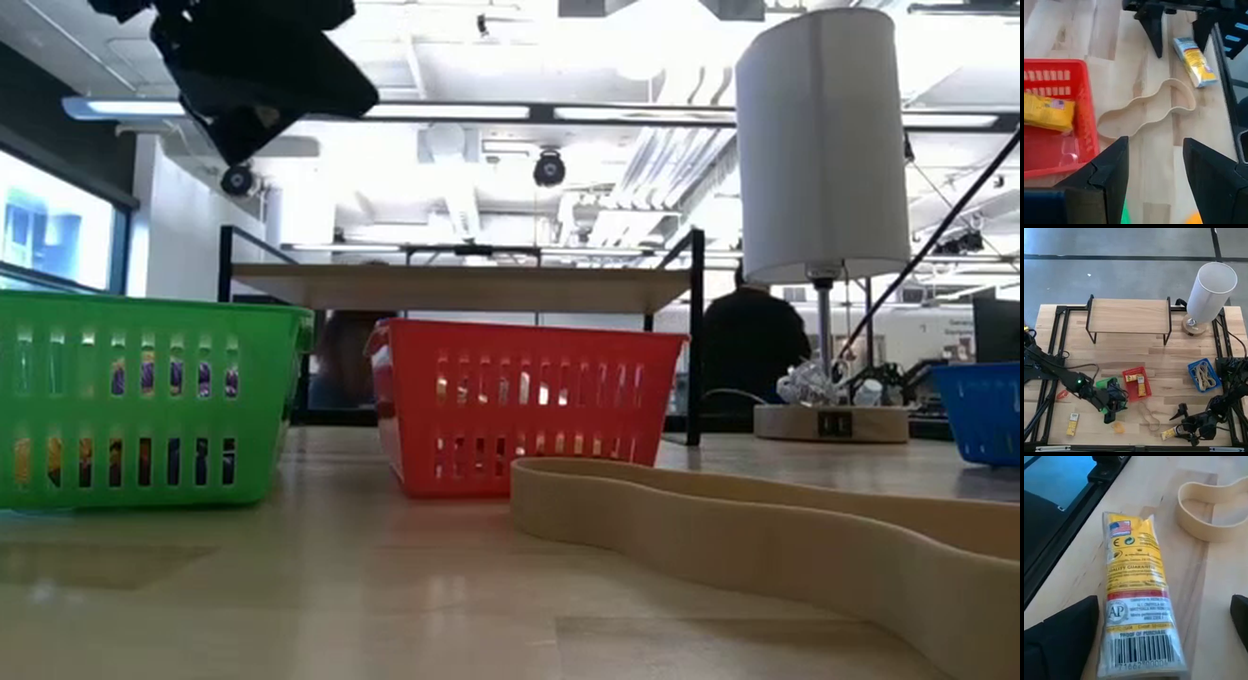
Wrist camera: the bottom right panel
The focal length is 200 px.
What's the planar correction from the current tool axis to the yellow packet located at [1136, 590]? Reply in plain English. 1.7 cm to the left and 1.3 cm up in the gripper's own frame.
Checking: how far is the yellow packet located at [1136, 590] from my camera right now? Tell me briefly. 9.4 cm.
